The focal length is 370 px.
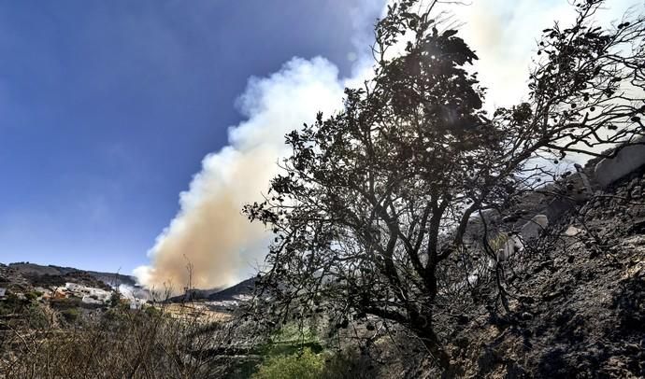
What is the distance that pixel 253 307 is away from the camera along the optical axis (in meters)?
5.11

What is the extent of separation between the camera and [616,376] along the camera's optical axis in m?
3.08

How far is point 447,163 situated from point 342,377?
5.65 m

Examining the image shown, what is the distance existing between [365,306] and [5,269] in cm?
5398

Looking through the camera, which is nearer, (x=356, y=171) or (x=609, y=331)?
(x=609, y=331)

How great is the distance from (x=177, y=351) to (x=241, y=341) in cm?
511

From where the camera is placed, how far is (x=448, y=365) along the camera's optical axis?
16.8ft

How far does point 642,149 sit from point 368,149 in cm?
488

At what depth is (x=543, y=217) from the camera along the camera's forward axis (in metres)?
7.57

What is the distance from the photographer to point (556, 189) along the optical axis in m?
4.76

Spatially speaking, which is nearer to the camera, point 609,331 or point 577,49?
point 609,331

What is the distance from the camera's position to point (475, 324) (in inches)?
214

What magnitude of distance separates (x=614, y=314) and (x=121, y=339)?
24.0 feet

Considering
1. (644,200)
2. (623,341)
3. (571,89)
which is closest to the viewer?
(623,341)

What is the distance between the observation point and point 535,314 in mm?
4488

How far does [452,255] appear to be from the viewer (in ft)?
24.1

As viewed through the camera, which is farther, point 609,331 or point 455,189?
point 455,189

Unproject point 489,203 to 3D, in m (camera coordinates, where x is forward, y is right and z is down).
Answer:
(3.86, 1.73, 0.14)

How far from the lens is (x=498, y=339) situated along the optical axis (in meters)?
4.63

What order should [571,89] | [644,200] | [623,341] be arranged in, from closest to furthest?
[623,341]
[571,89]
[644,200]

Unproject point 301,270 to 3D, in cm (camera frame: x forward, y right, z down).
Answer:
(551, -31, 120)

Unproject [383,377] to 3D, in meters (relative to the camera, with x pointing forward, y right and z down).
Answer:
(7.01, 1.15, 3.55)

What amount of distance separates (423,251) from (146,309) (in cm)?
571
